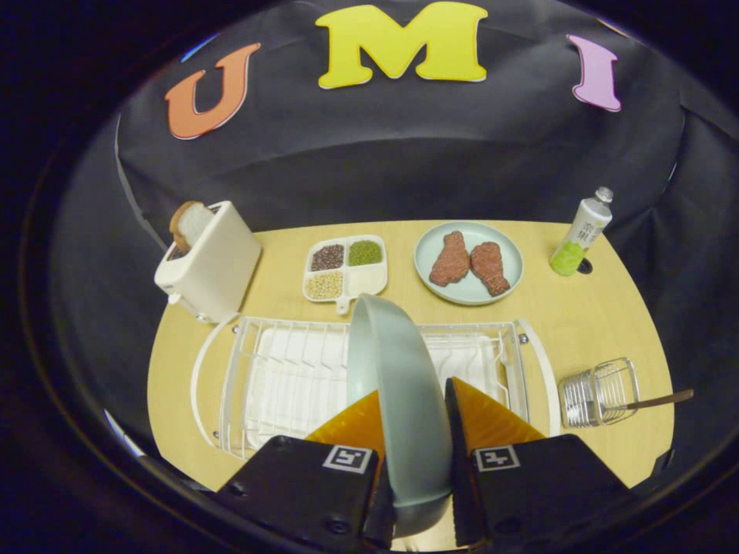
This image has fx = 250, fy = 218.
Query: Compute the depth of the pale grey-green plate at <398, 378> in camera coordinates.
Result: Approx. 8.9 centimetres.
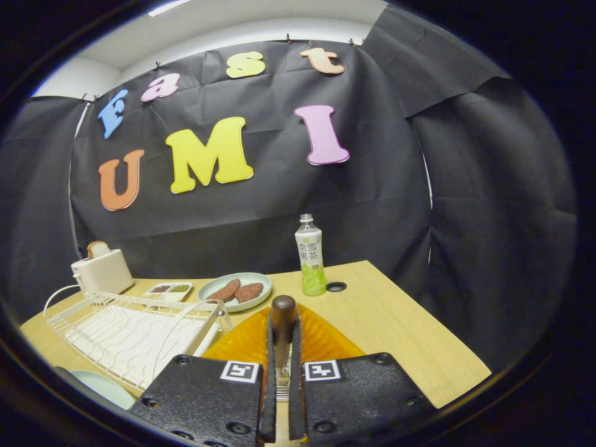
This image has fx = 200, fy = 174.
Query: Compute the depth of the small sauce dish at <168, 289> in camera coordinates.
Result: Approx. 49.9 centimetres.
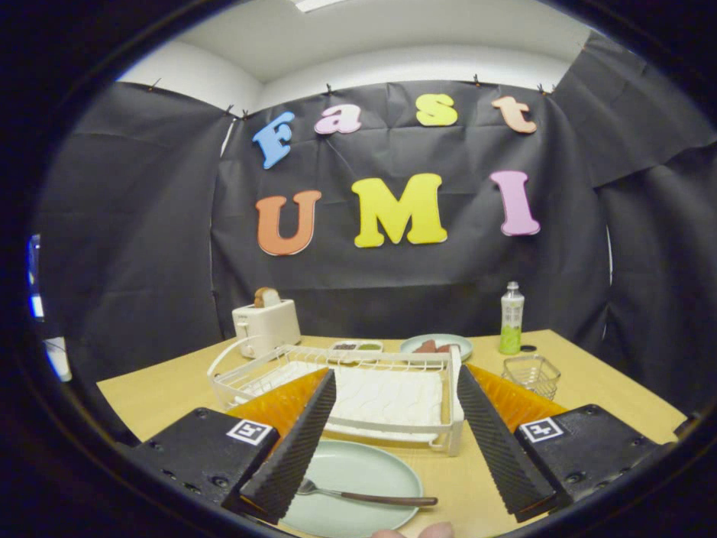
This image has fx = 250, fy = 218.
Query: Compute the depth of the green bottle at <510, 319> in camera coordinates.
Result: Approx. 51.4 centimetres.
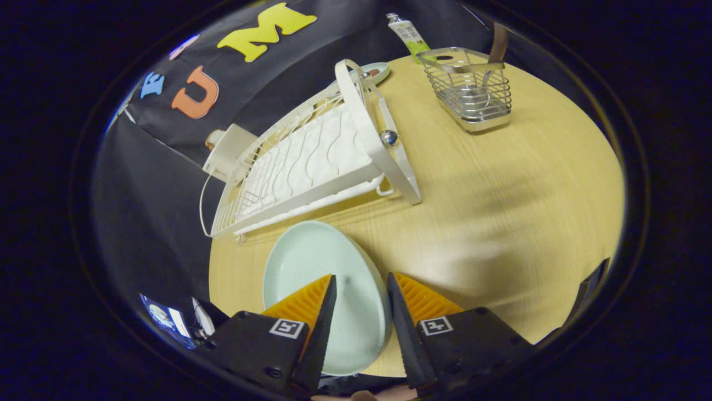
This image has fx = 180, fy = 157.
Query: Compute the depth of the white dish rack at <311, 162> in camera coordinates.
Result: Approx. 28.6 centimetres.
